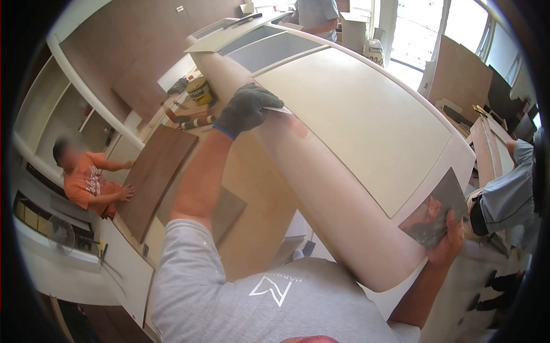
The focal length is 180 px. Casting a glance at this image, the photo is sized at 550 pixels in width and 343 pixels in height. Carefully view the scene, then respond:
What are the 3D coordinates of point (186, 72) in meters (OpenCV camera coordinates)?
(-1.436, -1.577, 2.129)

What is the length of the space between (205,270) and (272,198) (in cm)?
55.0

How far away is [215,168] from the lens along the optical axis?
1.132ft

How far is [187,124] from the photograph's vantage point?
1.02 m

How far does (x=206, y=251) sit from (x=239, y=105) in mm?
297

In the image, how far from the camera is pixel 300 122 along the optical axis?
0.42 metres

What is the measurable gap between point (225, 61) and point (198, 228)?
2.293 feet

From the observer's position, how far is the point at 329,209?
1.159 ft

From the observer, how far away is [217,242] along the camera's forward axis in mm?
696

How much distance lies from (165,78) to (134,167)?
142.6 cm

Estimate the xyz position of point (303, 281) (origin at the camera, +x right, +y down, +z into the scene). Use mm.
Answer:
(48, 207, 285)

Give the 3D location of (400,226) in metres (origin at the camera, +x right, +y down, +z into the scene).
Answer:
(0.212, 0.092, 0.241)

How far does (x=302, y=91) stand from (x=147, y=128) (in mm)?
1949

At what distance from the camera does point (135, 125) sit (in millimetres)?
1497

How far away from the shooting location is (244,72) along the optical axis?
0.56 metres

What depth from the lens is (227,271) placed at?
24.80 inches

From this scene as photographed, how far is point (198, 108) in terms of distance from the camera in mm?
1050

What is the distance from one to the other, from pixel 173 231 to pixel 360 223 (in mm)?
351
